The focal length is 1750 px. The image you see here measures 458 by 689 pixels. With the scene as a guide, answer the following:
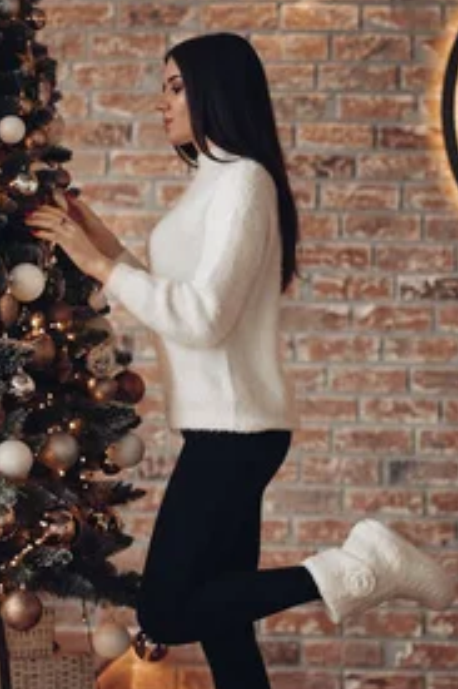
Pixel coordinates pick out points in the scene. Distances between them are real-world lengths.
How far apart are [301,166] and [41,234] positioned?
187 centimetres

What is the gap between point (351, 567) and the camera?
289cm

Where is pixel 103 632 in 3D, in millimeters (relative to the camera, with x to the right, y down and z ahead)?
(-216, 497, 3027)

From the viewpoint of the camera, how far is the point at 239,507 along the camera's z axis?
293 cm

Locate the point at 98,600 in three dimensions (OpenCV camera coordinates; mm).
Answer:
(-224, 439, 3018)

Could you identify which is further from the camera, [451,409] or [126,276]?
[451,409]

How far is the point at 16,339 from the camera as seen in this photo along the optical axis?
293 centimetres

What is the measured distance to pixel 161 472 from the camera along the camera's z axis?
4739 millimetres

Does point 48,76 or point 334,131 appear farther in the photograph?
point 334,131

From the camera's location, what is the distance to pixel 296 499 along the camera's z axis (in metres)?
4.67

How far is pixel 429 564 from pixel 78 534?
1.96 feet

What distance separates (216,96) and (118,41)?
1.86m

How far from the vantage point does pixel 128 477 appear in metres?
4.74

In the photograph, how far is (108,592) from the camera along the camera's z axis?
9.89 feet

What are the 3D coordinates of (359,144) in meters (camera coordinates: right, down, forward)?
(0.35, -0.54, 4.70)

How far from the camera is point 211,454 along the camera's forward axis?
9.58ft

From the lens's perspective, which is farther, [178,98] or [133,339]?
[133,339]

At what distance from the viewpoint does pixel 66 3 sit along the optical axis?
4765mm

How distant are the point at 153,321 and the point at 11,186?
33 centimetres

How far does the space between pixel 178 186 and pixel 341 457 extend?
85 centimetres

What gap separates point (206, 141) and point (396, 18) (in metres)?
1.85
